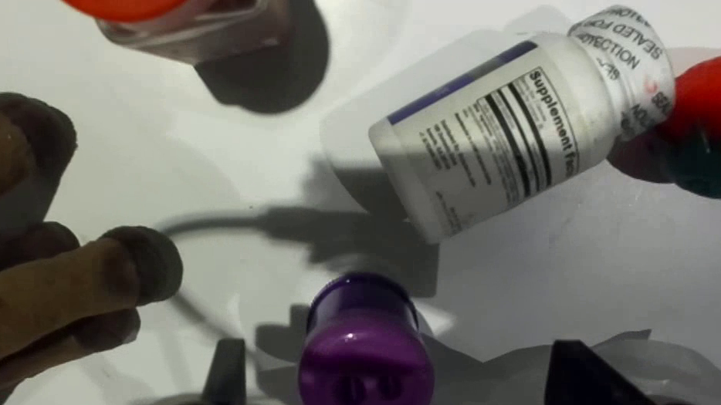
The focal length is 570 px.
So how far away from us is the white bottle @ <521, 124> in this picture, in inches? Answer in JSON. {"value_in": 6.5}
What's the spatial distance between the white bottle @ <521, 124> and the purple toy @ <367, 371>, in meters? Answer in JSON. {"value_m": 0.087}
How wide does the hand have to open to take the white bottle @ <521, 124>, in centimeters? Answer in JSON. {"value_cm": 4.4}
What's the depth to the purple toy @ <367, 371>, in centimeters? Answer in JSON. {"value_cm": 18.0}
